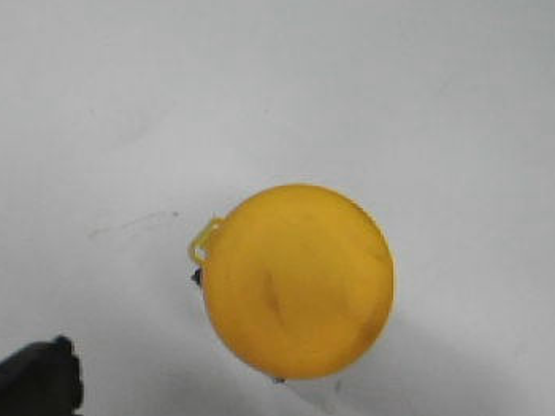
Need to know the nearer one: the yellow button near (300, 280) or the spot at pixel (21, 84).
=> yellow button near (300, 280)
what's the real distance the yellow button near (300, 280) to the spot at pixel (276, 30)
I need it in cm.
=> 11.3
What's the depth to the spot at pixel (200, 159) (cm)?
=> 23.3
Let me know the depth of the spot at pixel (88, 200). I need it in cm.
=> 22.8
